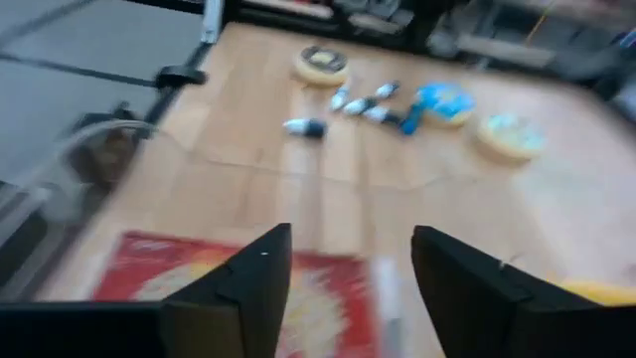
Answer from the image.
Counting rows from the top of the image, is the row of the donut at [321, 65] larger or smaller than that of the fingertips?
The row number is smaller for the donut at [321, 65].
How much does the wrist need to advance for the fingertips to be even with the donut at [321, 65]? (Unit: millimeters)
Estimated 406 mm.
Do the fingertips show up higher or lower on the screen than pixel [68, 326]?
In the 2D image, the fingertips appear higher than pixel [68, 326].
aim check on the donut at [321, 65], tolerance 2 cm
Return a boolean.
false
